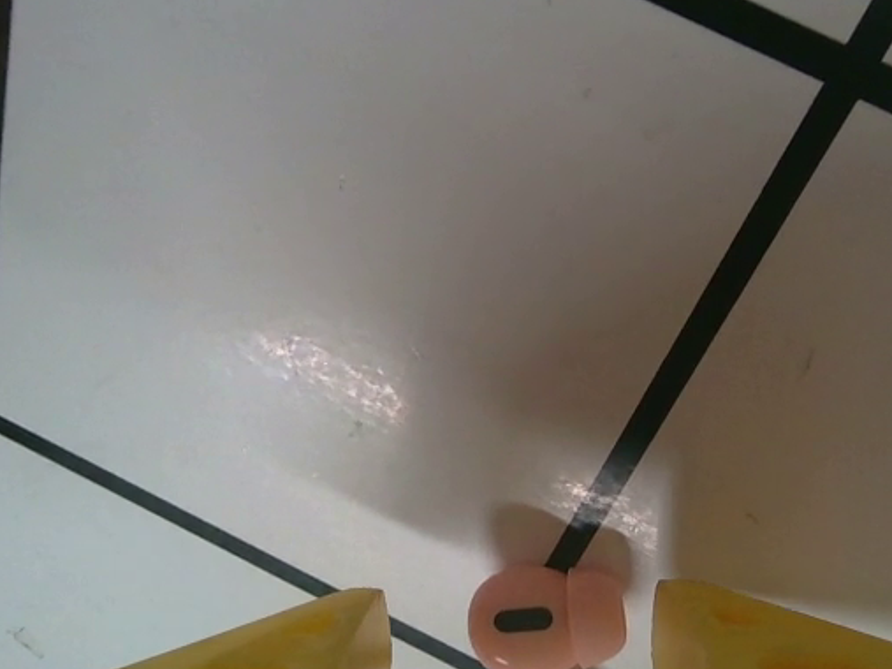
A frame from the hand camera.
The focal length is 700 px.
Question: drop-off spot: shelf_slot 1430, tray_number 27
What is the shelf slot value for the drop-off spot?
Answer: The shelf slot value is 1430.

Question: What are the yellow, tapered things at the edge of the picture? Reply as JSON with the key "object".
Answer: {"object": "gripper fingers"}

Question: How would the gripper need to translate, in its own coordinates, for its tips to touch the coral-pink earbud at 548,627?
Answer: The fingertips need to go 0.4 cm to the right, 0.1 cm down and 0.0 cm forward.

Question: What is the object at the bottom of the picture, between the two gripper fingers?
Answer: An earbud

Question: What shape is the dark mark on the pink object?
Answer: It is an elongated oval with rounded ends.

